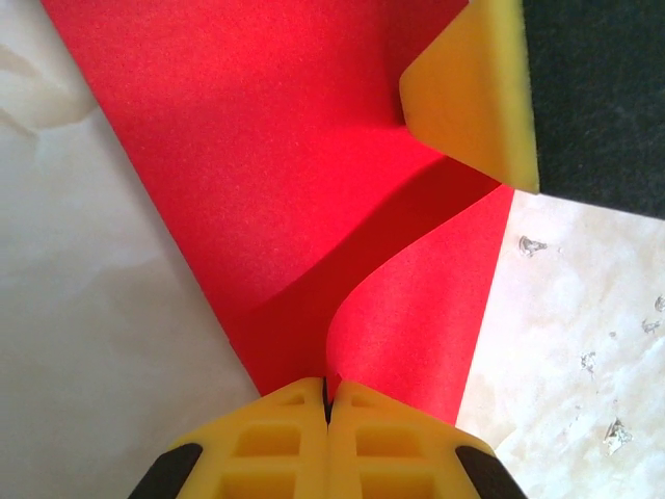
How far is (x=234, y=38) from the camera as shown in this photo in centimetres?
8.3

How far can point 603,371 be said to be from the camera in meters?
0.15

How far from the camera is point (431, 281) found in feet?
0.36

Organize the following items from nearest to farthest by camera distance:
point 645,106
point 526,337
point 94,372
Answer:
1. point 645,106
2. point 94,372
3. point 526,337

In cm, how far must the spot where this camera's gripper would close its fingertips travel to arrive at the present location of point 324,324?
1.8

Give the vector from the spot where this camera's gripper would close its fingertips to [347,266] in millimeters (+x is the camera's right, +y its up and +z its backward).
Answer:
(5, 31, -8)

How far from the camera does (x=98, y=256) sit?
8.1cm

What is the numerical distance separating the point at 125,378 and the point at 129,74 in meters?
0.06

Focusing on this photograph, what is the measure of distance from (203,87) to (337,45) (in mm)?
32

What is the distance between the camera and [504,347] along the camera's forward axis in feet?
0.42

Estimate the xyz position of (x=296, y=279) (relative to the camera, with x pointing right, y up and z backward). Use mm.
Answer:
(-7, -6, -96)

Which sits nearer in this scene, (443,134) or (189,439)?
(189,439)

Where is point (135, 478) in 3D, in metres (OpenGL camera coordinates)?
(-0.042, -0.050, -0.089)

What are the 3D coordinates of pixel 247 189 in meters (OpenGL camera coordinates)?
(-0.017, 0.014, -0.089)

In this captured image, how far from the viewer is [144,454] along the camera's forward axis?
0.292ft

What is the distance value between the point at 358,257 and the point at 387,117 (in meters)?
0.04

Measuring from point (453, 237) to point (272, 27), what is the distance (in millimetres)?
69

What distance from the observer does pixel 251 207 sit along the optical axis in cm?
9.0

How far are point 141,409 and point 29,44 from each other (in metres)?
0.07

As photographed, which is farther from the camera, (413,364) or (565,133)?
(413,364)

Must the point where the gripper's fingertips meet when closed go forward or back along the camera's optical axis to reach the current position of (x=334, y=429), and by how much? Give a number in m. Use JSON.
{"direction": "back", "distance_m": 0.025}

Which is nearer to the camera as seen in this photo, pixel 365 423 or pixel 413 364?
pixel 365 423

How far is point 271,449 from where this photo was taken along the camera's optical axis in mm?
73

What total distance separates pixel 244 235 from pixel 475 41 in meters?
0.06

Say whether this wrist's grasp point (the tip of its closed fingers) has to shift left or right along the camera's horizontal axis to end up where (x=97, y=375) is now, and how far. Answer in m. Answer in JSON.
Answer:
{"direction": "left", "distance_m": 0.048}

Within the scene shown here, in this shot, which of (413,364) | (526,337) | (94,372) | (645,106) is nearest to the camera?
(645,106)

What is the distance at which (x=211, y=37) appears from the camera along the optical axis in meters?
0.08
